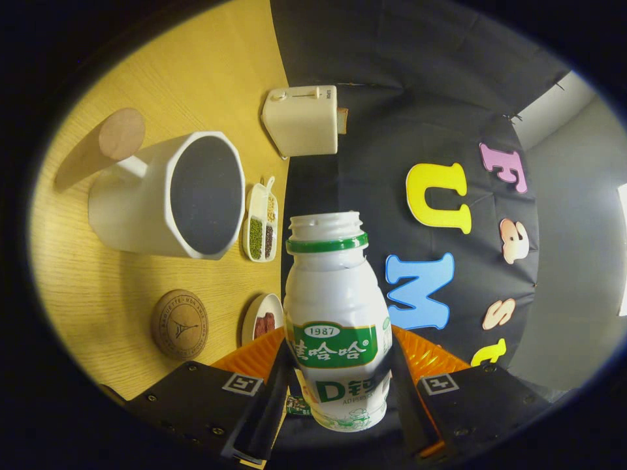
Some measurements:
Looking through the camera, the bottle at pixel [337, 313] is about 85 mm away.
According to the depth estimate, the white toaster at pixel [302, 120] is 371 mm from the camera.
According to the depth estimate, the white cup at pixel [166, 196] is 66 mm from the camera.
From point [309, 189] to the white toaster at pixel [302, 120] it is 360 mm.
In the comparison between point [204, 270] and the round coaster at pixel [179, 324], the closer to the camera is the round coaster at pixel [179, 324].
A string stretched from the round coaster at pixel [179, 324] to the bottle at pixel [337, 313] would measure 188 mm.
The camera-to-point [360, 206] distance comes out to 699 mm.
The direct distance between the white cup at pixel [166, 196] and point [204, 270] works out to 206 mm.
